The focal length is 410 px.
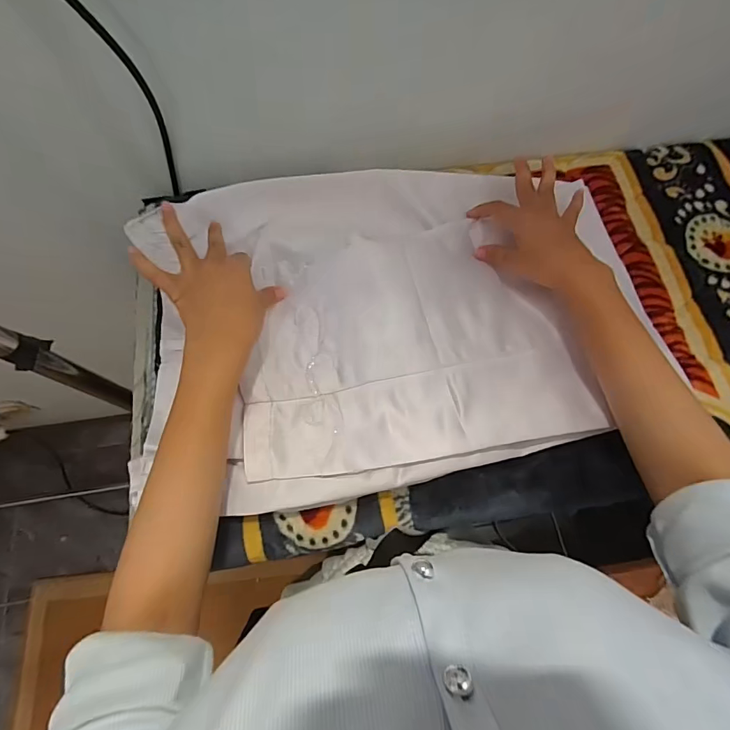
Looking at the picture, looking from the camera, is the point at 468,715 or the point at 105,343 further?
the point at 105,343

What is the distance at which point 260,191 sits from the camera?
1.509 ft

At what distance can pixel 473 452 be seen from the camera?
0.362 m

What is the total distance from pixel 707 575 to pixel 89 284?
29.33 inches

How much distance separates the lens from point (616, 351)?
34.7 centimetres

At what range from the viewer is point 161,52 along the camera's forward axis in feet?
1.247

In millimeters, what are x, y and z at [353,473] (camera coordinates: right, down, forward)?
(-10, 94, 358)

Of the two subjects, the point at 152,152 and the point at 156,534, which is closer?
the point at 156,534

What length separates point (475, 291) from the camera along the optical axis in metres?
0.426

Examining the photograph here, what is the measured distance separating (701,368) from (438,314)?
27.0 centimetres

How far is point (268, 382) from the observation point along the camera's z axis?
1.243 feet

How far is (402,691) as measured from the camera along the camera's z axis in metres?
0.170

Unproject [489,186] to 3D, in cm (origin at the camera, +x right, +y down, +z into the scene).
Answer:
(13.9, -20.0, 46.3)

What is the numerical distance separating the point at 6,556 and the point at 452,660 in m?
1.565

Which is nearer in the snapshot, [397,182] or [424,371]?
[424,371]

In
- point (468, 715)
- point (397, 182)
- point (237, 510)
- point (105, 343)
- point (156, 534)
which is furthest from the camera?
point (105, 343)

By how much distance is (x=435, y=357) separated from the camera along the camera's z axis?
0.386 m

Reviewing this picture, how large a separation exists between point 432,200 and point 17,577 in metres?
1.416

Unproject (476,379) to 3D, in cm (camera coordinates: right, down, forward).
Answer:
(10.3, 1.3, 38.4)

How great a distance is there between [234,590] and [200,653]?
0.272 meters

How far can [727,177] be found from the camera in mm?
499

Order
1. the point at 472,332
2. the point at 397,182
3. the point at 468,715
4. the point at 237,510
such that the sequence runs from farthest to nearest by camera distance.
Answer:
the point at 397,182 → the point at 472,332 → the point at 237,510 → the point at 468,715

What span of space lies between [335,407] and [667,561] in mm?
274
